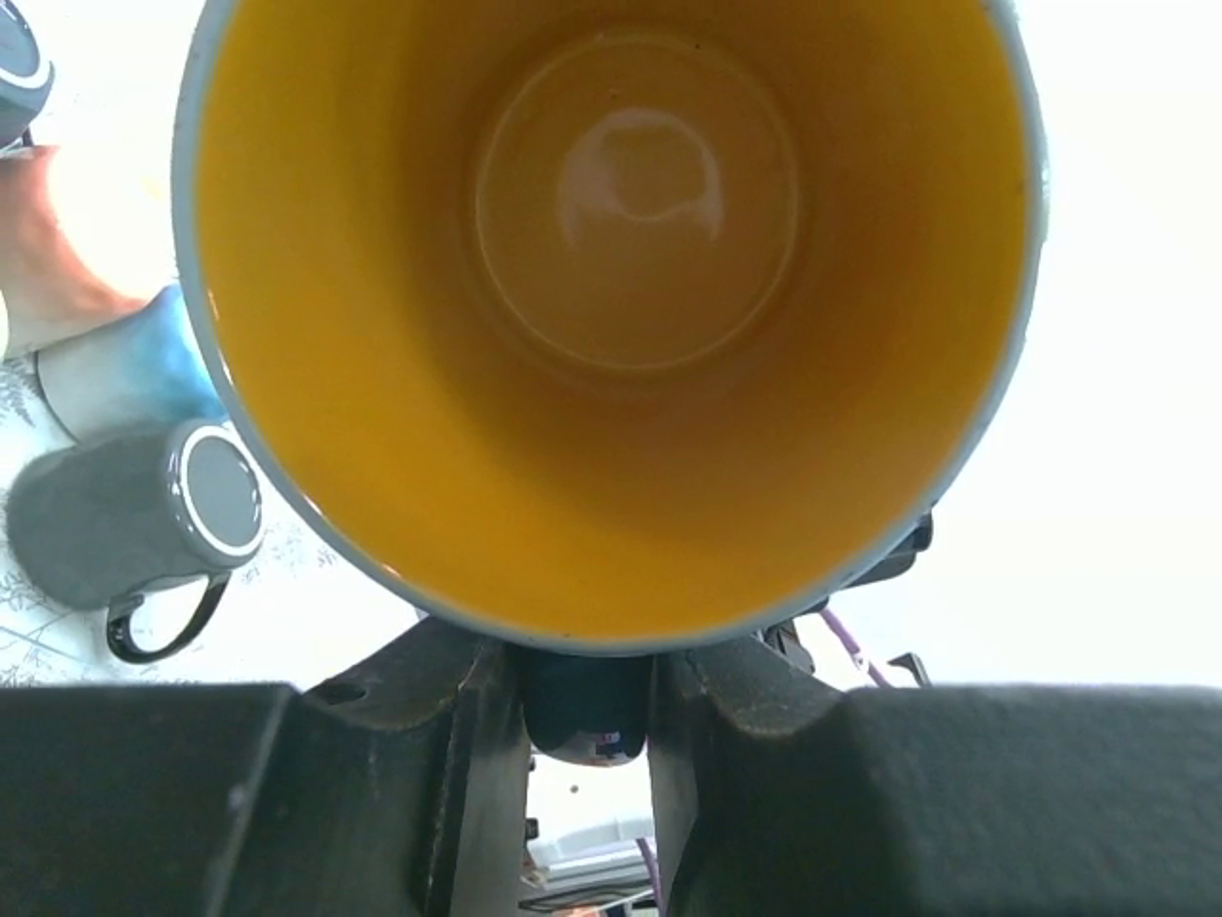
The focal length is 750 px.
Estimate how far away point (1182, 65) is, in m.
0.674
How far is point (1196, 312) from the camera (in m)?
0.706
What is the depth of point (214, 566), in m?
0.382
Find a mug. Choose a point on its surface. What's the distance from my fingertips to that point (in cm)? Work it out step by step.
Where the fingertips would meet: at (589, 556), depth ≈ 14.9 cm
Mug: at (638, 295), depth ≈ 13.6 cm
Ahead = object depth - fingertip depth = 13.6 - 14.9 = -1.3 cm
Right of the fingertips ≈ 0.9 cm
Down from the fingertips ≈ -4.9 cm
Distance = sqrt(ahead^2 + right^2 + down^2) = sqrt((-1.3)^2 + 0.9^2 + (-4.9)^2) = 5.1 cm
